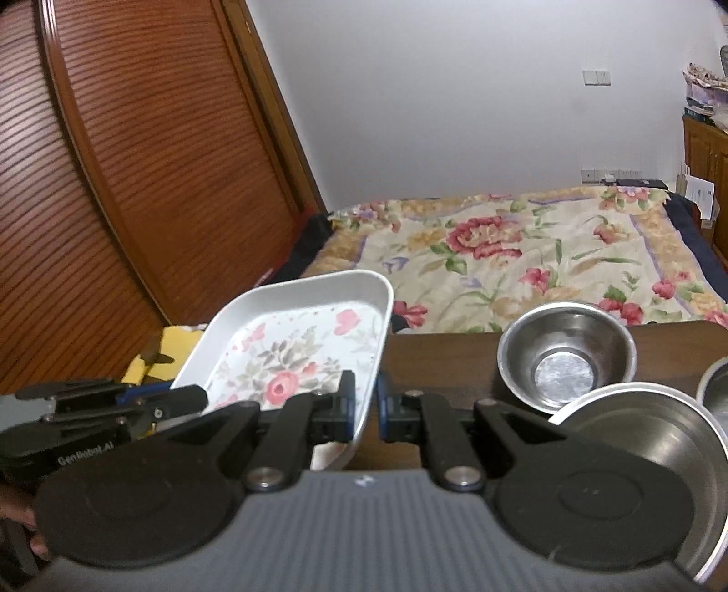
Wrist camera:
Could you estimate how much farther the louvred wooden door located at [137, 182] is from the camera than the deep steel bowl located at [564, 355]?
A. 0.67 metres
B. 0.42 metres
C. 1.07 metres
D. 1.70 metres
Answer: B
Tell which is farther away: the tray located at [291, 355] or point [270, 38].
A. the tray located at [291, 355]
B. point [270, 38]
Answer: B
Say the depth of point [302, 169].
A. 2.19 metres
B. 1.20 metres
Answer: A
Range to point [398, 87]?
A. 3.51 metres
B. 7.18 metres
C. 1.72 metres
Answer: C
